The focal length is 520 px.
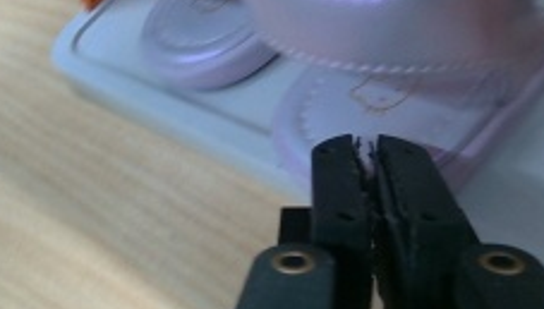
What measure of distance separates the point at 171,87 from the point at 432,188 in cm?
11.6

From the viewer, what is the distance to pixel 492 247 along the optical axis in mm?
71

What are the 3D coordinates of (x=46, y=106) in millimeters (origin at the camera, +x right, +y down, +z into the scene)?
(-89, -19, 216)

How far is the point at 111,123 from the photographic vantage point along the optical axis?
7.68 inches

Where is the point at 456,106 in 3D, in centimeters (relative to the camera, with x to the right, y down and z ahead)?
(4.7, -1.2, 12.9)

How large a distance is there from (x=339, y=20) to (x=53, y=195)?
0.129m

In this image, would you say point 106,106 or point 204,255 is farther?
point 106,106

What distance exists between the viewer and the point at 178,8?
17.7cm

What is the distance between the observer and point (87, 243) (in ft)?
0.547

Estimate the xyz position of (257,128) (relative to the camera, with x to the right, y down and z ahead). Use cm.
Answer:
(-0.4, -0.8, 15.5)

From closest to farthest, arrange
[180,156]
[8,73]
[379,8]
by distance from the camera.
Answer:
1. [379,8]
2. [180,156]
3. [8,73]

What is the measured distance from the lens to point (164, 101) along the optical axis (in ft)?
0.574

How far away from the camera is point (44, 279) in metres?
0.165

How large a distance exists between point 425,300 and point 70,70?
173 mm

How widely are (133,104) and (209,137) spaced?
37 mm

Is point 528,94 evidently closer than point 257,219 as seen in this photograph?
Yes

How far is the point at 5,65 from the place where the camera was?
0.246 m

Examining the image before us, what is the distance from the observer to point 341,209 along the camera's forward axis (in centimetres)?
8.0

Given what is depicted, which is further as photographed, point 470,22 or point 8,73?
point 8,73

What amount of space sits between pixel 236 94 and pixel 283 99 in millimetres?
20

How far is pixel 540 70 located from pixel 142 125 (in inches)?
5.08

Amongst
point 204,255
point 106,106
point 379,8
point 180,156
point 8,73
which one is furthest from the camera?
point 8,73

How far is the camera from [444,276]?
73 millimetres
